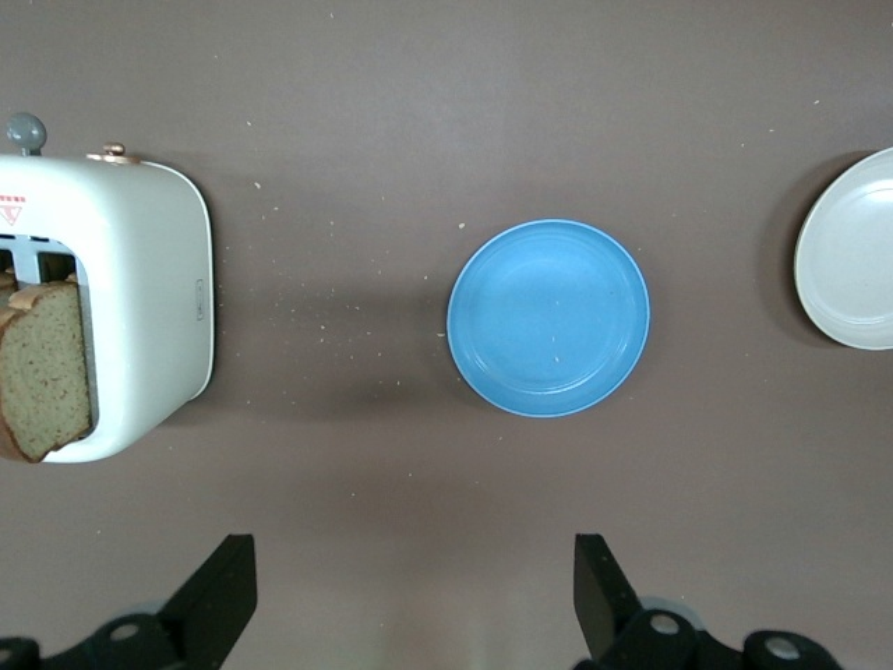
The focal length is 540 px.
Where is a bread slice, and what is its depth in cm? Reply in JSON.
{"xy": [45, 391], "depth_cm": 35.1}
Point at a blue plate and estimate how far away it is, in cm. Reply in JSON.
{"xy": [550, 313], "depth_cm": 54.7}
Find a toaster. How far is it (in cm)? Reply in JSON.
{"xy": [109, 217], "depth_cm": 36.5}
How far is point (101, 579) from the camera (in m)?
0.62
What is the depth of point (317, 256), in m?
0.53
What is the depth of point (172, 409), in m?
0.48
